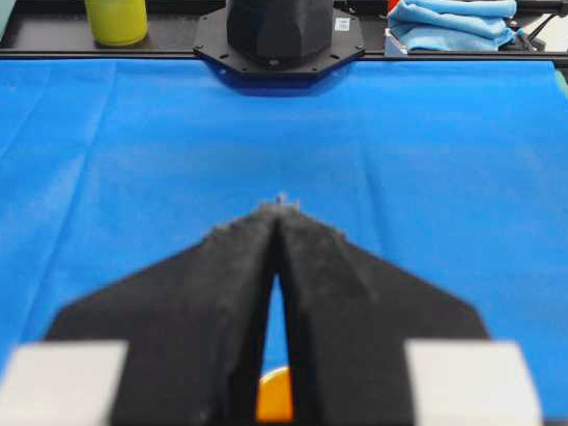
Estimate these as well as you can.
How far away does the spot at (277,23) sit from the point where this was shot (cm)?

The spot at (277,23) sits about 76.1 centimetres away.

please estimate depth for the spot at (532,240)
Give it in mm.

That's 569 millimetres.

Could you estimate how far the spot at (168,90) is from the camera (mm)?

It's roughly 769 millimetres from the lens.

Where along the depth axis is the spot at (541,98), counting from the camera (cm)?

About 76.7 centimetres.

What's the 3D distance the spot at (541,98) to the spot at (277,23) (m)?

approx 0.319 metres

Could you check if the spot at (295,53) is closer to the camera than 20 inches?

nope

